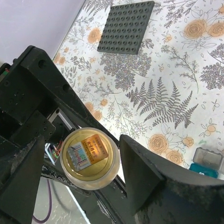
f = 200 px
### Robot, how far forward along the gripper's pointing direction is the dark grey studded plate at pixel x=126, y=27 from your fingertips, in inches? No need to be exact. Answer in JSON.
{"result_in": 16}

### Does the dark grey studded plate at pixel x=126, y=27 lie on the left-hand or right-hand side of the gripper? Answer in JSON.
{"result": "right"}

